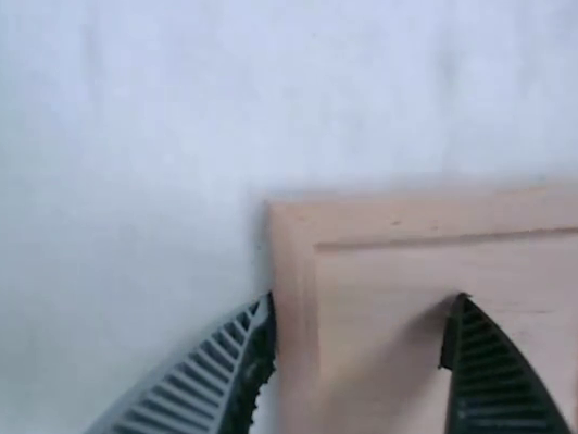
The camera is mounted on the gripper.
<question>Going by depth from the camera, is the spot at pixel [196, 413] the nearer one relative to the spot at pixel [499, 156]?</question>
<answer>Yep</answer>
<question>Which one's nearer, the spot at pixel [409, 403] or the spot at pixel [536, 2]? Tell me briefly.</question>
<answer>Going with the spot at pixel [536, 2].</answer>
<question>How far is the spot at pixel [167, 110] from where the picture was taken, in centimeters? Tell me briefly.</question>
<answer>It's roughly 10.8 centimeters from the lens.</answer>
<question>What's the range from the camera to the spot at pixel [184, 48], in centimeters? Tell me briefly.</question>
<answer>The spot at pixel [184, 48] sits about 10.6 centimeters away.</answer>
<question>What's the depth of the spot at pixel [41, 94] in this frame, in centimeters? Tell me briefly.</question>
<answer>Its depth is about 10.6 centimeters.</answer>
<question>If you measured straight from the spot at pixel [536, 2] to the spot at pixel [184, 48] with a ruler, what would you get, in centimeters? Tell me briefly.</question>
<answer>Best guess: 7.7 centimeters.</answer>
